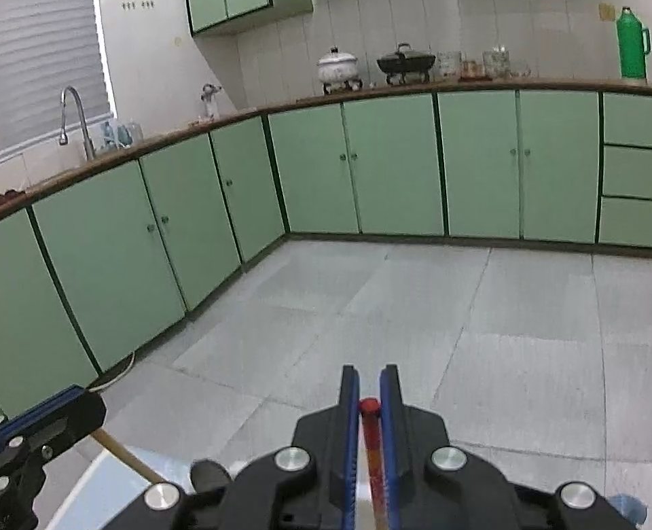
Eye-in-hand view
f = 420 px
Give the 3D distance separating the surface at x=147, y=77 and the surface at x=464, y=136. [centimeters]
177.1 centimeters
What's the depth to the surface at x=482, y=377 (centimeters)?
115.3 centimeters
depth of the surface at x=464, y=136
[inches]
68.1 inches
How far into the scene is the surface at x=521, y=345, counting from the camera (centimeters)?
123.9 centimeters
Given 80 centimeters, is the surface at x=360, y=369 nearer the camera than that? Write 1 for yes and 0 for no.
0
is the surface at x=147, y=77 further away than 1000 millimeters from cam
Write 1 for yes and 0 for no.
1
